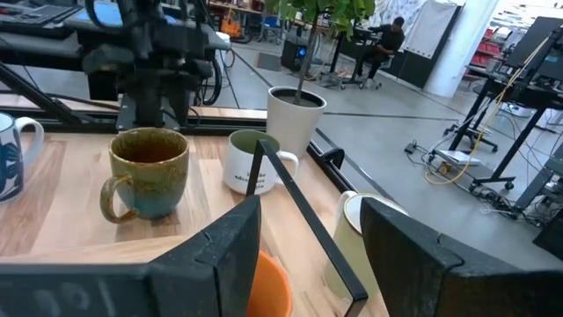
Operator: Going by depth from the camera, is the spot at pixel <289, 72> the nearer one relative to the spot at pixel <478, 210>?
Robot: no
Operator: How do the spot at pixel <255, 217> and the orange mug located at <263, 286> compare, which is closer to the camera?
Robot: the spot at pixel <255, 217>
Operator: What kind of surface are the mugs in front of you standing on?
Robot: A wooden tabletop
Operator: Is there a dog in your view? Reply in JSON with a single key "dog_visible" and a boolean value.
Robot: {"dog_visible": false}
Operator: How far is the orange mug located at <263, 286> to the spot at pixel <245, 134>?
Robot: around 0.35 metres
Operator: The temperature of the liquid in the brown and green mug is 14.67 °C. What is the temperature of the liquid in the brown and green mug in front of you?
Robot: The liquid in the brown and green mug is at 14.67 °C.
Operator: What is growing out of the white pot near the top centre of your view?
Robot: A leafy green plant
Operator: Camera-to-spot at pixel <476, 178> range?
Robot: around 2.80 metres
